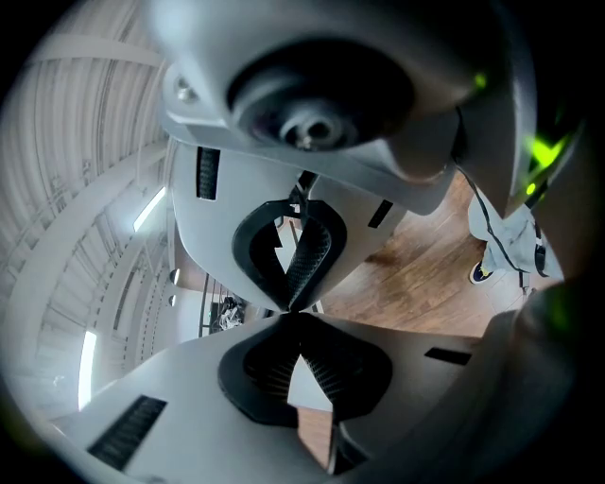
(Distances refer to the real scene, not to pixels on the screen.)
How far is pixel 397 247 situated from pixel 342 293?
608 mm

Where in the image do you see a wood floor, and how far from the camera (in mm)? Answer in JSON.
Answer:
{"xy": [416, 283], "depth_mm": 750}

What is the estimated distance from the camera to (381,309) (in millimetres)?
885

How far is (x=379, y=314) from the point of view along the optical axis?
0.884m

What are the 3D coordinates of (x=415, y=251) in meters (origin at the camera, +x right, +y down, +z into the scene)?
(0.805, 0.107, 0.809)

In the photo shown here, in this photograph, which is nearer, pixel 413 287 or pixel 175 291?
pixel 413 287

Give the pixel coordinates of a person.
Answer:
[507, 236]

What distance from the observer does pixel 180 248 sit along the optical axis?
435.1 centimetres

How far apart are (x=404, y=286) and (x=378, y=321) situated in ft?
1.044

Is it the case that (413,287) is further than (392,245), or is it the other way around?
(392,245)

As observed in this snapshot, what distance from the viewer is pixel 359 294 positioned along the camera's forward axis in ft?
3.491

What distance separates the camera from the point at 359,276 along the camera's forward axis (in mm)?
1114

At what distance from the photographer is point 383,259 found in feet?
3.259

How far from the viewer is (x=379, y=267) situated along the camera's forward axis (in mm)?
999

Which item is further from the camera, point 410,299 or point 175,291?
point 175,291

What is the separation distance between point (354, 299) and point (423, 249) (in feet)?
2.172

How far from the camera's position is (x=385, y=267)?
963mm

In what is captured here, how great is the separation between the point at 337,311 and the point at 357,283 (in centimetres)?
32.5

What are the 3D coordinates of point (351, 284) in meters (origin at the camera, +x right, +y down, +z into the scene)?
(0.462, 0.414, 1.154)
